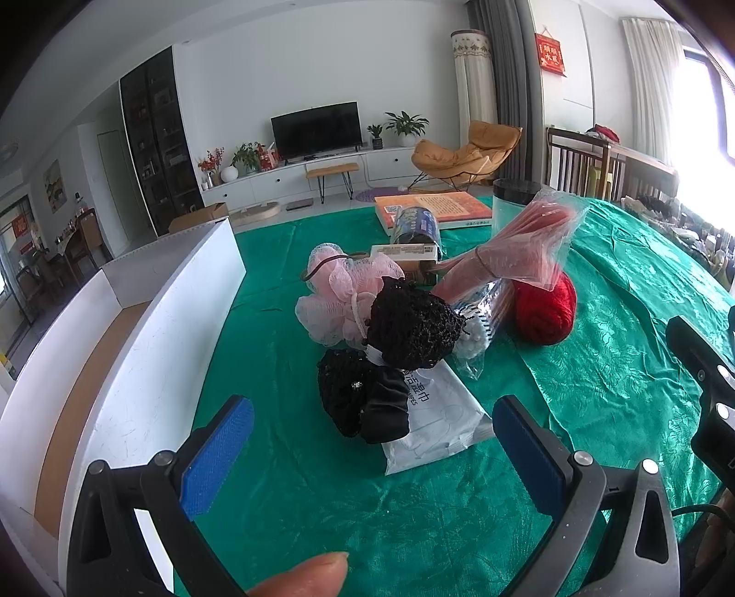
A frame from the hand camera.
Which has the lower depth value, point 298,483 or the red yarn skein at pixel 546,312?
point 298,483
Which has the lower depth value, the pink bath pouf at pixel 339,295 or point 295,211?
the pink bath pouf at pixel 339,295
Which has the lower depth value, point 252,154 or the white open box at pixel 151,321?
the white open box at pixel 151,321
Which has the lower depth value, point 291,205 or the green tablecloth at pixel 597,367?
the green tablecloth at pixel 597,367
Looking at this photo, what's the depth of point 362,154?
Somewhere near 2.425 m.
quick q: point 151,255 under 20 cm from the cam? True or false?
false
